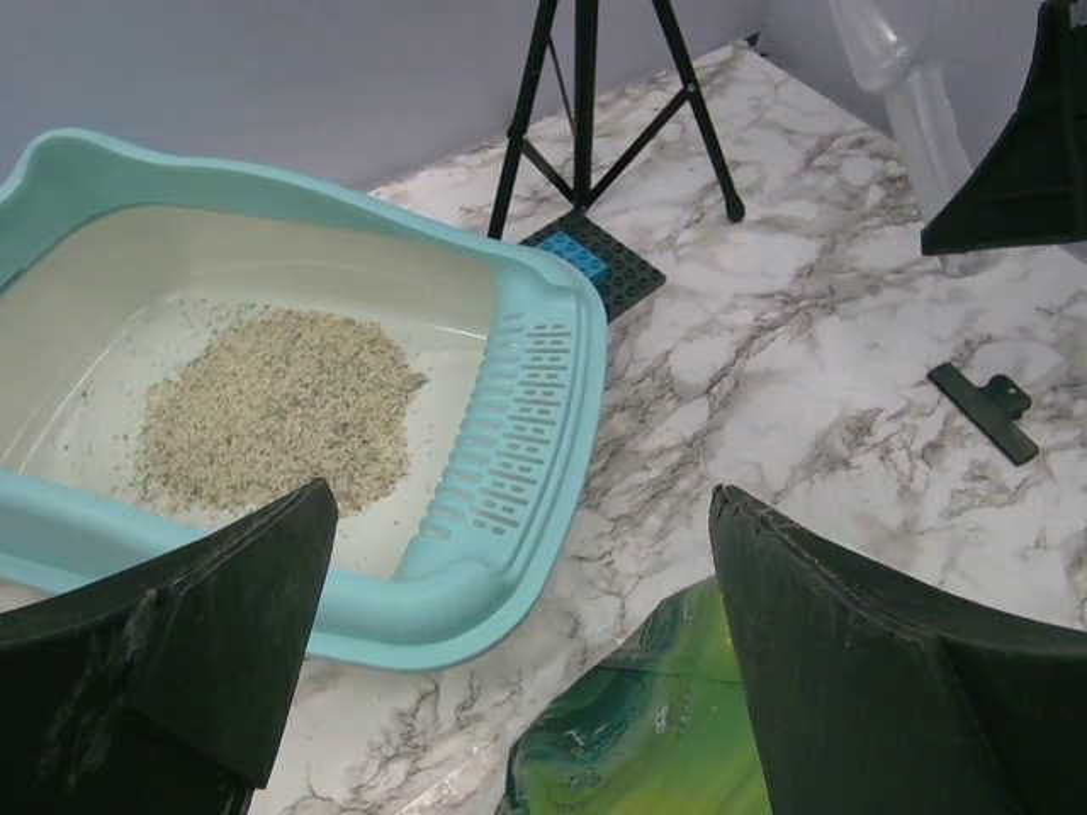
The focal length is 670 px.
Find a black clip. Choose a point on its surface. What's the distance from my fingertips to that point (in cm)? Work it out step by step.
Where the fingertips would meet: pixel (519, 499), depth ≈ 14.9 cm
Black clip: pixel (994, 406), depth ≈ 54.1 cm
Forward = object depth - fingertip depth = 54.1 - 14.9 = 39.2 cm
Right of the fingertips ≈ 37.3 cm
Down from the fingertips ≈ -2.6 cm
Straight-line distance = sqrt(forward^2 + right^2 + down^2) = sqrt(39.2^2 + 37.3^2 + (-2.6)^2) = 54.2 cm
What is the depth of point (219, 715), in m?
0.10
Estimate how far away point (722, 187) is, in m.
0.65
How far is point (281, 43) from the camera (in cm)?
56.8
